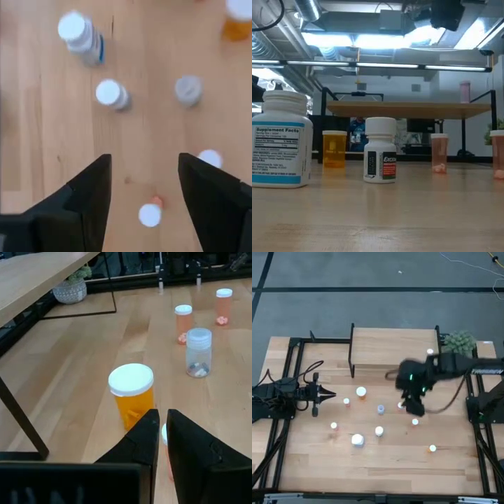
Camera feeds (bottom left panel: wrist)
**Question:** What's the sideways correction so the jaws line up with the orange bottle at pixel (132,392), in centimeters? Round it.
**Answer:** Left by 2 centimeters.

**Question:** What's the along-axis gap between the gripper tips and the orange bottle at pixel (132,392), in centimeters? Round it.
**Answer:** 10 centimeters.

